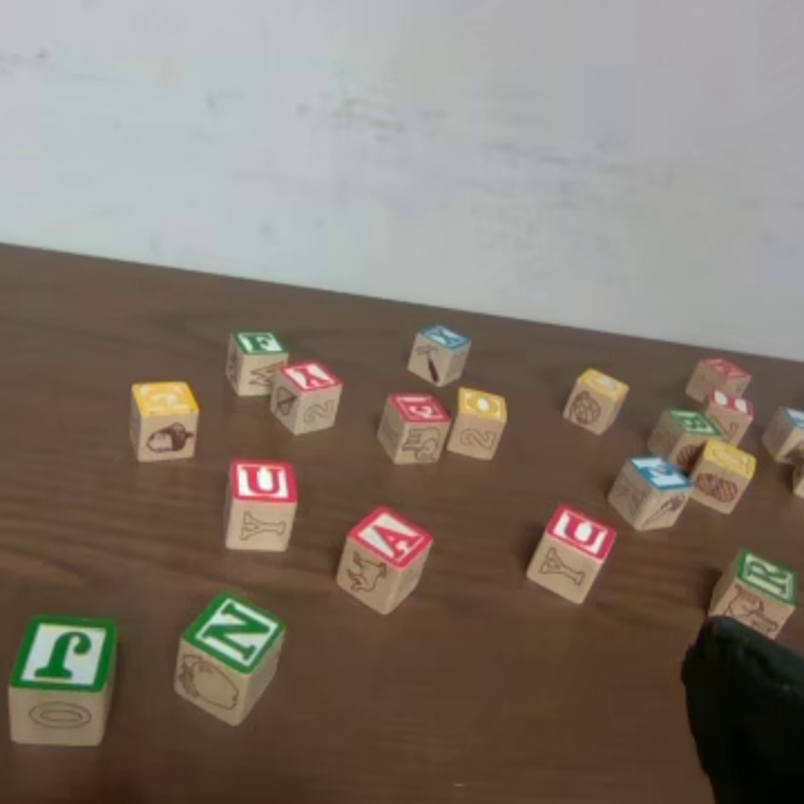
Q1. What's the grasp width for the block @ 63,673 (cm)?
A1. about 3.2 centimetres

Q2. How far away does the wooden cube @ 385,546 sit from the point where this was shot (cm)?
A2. about 31.9 centimetres

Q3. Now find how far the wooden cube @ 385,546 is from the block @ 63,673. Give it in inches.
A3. about 5.5 inches

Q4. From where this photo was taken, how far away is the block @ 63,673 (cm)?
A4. about 23.5 centimetres

